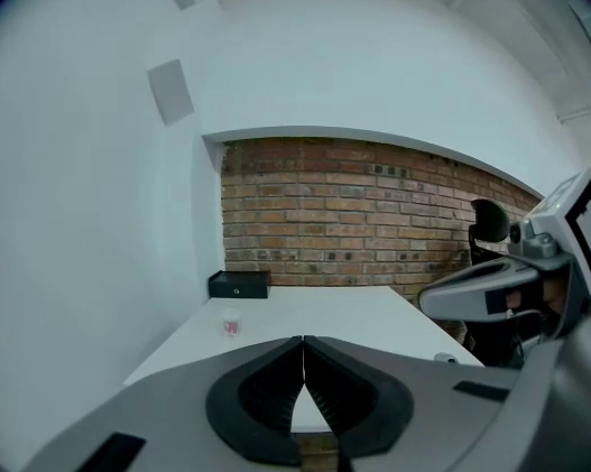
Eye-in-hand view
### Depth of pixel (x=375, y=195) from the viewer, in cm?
about 72.5 cm

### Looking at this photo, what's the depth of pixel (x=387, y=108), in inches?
about 21.5 in

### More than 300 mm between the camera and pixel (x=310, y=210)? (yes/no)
yes

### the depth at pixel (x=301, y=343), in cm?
about 9.4 cm

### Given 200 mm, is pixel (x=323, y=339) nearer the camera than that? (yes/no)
yes

